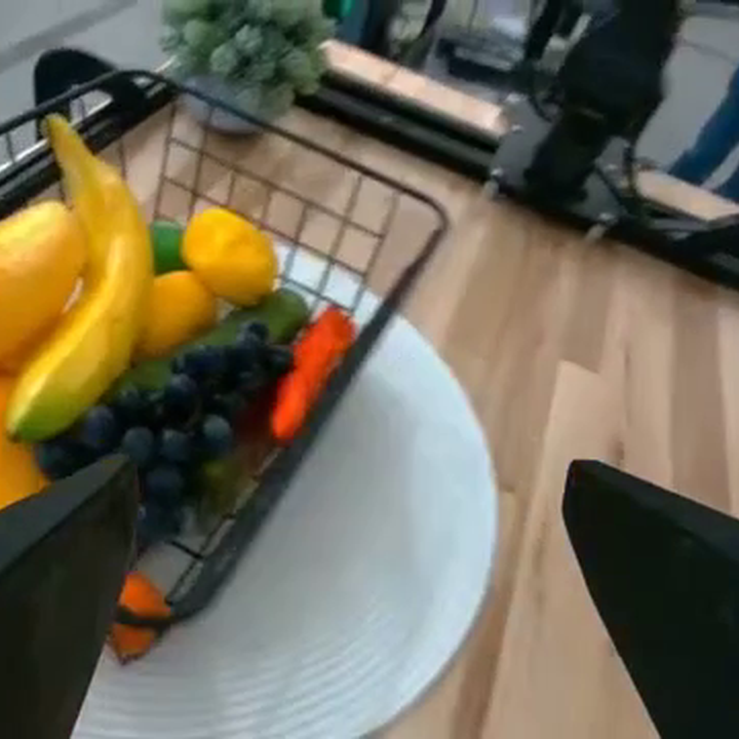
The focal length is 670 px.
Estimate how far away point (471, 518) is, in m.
0.389
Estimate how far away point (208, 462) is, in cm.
32.6
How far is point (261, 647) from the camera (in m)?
0.313
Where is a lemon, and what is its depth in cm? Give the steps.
Pixel: (226, 251)
Edge pixels: (187, 228), (274, 286)
Size in pixels = sqrt((274 - 187)^2 + (286 - 228)^2) = 105 px
True size: about 6.4 cm
Depth = focal length * true size / size in pixels = 670 * 6.4 / 105 = 40.8 cm
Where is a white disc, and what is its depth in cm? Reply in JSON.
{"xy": [362, 555], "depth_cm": 35.7}
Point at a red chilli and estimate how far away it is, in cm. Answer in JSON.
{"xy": [313, 370], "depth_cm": 36.4}
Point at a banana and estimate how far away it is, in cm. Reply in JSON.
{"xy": [89, 288], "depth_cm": 34.4}
